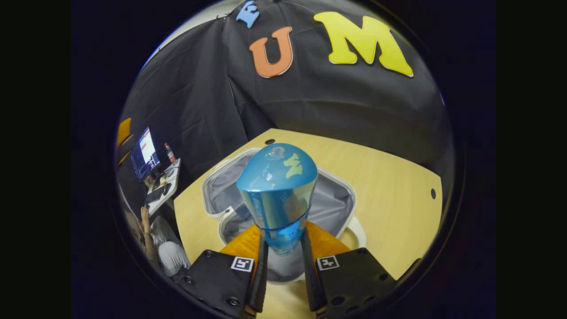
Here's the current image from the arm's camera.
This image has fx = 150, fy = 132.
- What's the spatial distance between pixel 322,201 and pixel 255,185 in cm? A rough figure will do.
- ~29 cm
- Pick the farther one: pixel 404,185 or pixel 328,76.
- Pixel 328,76
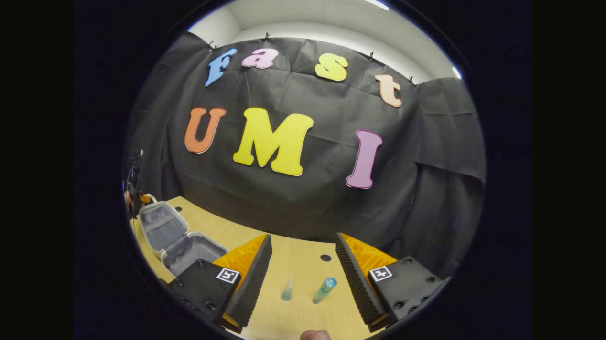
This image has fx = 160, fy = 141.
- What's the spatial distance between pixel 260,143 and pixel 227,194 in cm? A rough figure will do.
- ~34 cm
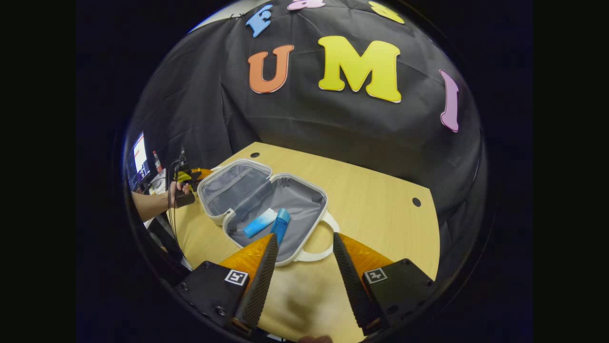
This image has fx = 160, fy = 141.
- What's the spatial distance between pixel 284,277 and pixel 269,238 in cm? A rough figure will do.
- ~27 cm
